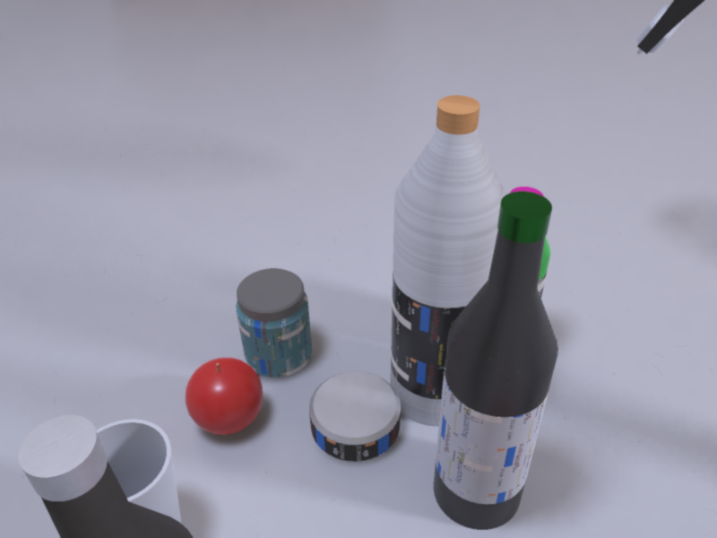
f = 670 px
Input: From where this photo was taken, how far away is the bottle at (439, 252) (cm)?
Output: 50.7 centimetres
Input: At what distance from the camera does the point at (163, 132) appear (cm)?
Output: 110.0 centimetres
Input: hey which is further back, the point at (459, 116) or the can at (355, 416)
Output: the can at (355, 416)
Input: camera to the jar at (274, 322) distance pls
In cm, please.
Output: 64.0 centimetres
